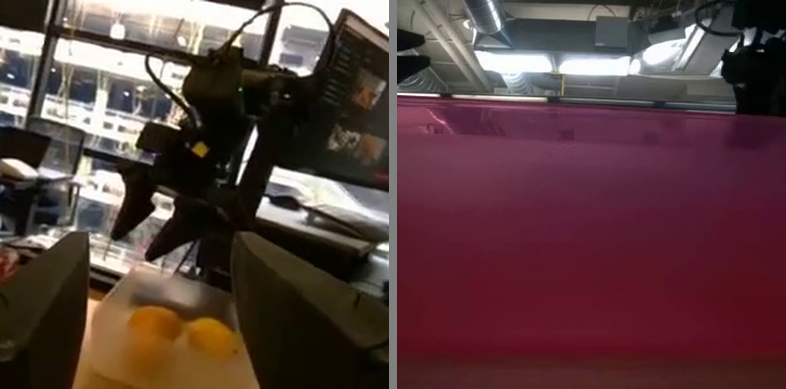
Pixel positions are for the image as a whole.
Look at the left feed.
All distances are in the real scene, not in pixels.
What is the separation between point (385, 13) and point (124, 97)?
1776mm

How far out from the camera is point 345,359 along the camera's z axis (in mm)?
65

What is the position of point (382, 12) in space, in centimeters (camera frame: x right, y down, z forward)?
(119.1, -118.0, 322.8)

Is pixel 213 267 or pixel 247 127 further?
pixel 213 267

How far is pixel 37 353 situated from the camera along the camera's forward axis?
0.205 feet

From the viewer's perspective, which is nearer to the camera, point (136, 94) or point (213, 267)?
point (213, 267)

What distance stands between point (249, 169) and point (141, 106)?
8.423 feet

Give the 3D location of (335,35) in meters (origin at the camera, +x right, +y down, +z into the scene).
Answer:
(0.280, -0.323, 1.005)

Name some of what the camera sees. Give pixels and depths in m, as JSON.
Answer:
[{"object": "stand", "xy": [270, 156], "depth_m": 0.804}]

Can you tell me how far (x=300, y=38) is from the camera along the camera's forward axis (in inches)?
125.18

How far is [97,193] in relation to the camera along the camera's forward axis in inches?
131.28

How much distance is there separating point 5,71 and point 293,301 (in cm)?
353.3

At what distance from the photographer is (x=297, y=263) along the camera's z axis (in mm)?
94

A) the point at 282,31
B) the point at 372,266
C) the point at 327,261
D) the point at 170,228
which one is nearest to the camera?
the point at 170,228

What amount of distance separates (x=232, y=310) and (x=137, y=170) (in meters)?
0.33

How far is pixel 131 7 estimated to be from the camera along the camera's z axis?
3.18m

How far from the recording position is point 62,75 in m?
3.22

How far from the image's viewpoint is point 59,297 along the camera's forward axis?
0.07m
